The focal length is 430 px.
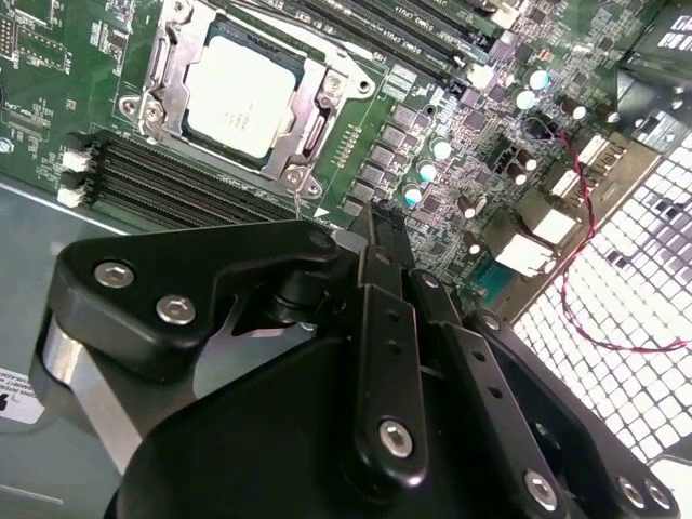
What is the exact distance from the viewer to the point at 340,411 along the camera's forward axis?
2.83 inches

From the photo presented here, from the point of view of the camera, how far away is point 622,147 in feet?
0.624

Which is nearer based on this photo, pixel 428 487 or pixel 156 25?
pixel 428 487

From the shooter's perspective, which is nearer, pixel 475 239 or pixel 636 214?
pixel 636 214

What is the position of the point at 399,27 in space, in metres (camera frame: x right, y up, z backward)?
(0.023, 0.096, -0.177)

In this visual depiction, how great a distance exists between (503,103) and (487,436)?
0.542ft

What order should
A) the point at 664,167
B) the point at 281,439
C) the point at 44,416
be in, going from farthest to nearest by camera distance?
the point at 664,167 → the point at 44,416 → the point at 281,439

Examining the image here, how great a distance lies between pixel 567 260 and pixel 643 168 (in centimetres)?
4.9

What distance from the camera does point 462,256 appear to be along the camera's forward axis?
0.780ft

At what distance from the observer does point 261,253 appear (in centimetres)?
9.6

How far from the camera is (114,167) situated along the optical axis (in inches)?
8.23

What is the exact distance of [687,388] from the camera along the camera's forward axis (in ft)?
0.423

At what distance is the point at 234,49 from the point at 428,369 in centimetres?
15.4

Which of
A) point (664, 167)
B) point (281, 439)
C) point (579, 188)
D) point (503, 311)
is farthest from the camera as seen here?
point (503, 311)

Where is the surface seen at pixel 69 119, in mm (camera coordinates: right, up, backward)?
(-132, 66, -202)

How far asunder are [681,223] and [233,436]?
0.553ft

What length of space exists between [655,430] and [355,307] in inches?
4.34

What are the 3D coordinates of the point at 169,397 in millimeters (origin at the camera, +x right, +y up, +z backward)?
(-29, -23, -70)

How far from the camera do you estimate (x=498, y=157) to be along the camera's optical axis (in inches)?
7.74

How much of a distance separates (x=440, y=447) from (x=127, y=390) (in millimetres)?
54

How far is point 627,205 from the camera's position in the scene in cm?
17.8

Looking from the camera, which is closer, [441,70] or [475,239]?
[441,70]

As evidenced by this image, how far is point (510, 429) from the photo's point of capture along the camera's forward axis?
0.247 feet
